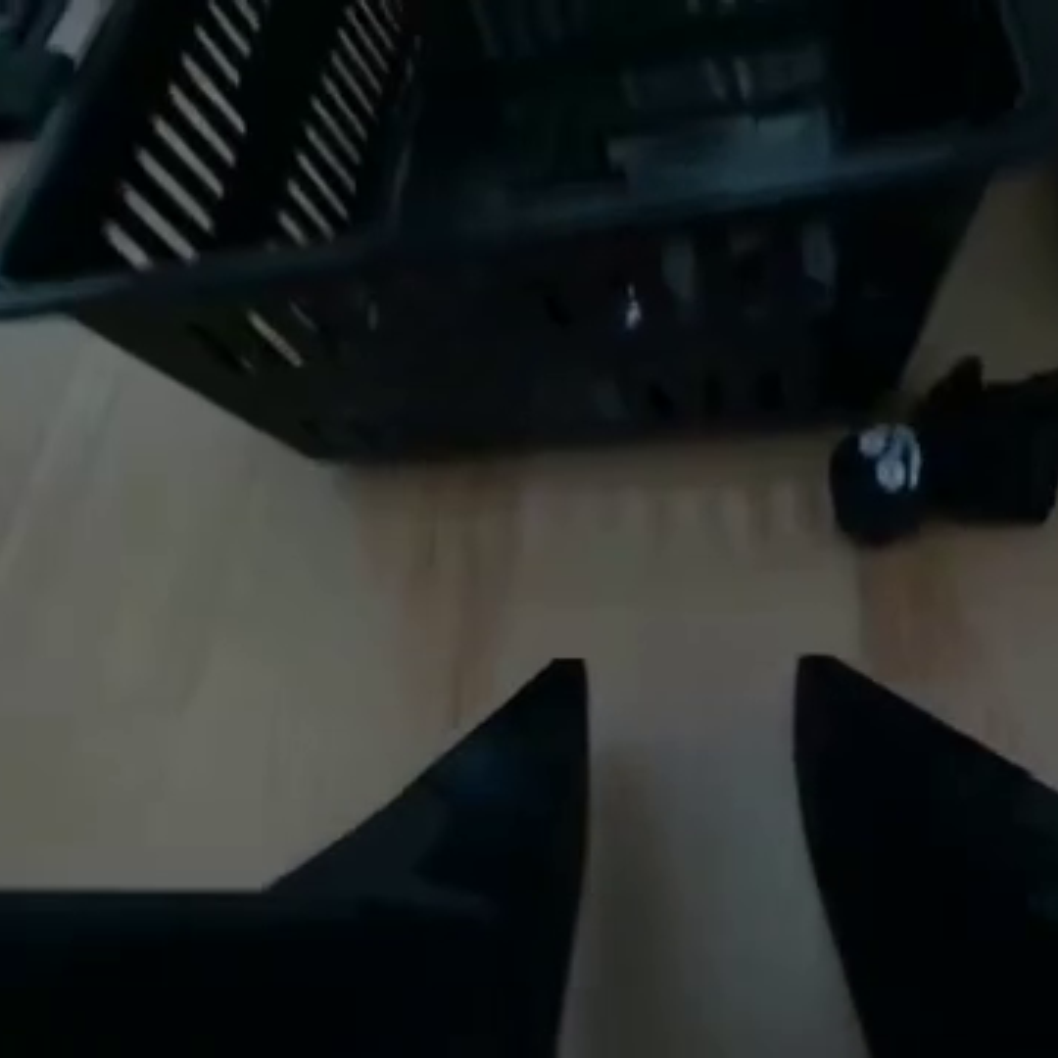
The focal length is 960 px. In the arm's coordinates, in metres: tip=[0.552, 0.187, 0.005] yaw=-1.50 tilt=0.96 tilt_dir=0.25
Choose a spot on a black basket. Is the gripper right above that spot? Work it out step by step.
Black basket: at (462, 224)
Going straight down, the gripper lands at: (696, 719)
Offset right in the picture ≈ -0.013 m
Offset up in the picture ≈ 0.030 m
Picture right, in the arm's axes = (cos(yaw), sin(yaw)) = (cos(-1.50), sin(-1.50)) = (0.071, -0.997)
Picture up, in the arm's axes = (-sin(yaw), cos(yaw)) = (0.997, 0.071)
Move = offset right × picture right + offset up × picture up = -0.013 × (0.071, -0.997) + 0.030 × (0.997, 0.071) = (0.029, 0.015) m
Goal = tip + move = (0.552, 0.187) + (0.029, 0.015) = (0.581, 0.202) m
Distance to move = √(0.029² + 0.015²) = 0.033 m
Lined up (within 0.02 m)? 0.033 ≥ 0.02, so no
